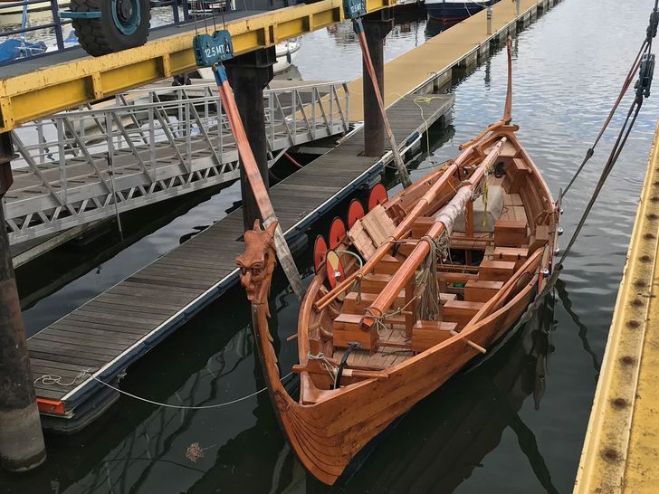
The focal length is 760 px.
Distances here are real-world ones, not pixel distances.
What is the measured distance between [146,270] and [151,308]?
1.81 meters

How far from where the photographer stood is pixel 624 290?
7.08 m

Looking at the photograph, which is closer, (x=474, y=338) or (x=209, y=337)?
(x=474, y=338)

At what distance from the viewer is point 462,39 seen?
41910 mm

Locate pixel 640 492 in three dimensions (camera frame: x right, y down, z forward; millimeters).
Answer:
(1961, 1550, 4761)

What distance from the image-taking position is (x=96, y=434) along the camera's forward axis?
11672mm

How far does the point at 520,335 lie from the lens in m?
14.0

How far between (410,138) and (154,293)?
39.7 feet

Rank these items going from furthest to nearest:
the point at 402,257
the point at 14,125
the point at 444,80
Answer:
the point at 444,80 → the point at 402,257 → the point at 14,125

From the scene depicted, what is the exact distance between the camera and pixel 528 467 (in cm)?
1067

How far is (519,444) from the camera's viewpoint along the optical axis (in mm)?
11215

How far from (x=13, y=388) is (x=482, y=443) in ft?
21.8

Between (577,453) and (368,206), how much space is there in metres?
9.09

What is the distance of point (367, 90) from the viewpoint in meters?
21.7

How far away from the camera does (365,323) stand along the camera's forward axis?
9.48 meters

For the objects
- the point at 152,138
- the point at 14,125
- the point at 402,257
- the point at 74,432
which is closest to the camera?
the point at 14,125

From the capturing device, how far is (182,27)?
14790mm

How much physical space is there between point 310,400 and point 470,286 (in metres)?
4.10

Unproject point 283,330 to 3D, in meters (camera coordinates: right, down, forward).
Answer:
(-0.91, 1.67, 15.25)

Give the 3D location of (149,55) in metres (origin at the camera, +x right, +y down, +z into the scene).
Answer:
(-2.79, -2.98, 11.95)

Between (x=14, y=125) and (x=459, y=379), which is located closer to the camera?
(x=14, y=125)

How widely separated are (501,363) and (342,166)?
368 inches

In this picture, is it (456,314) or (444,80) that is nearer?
(456,314)
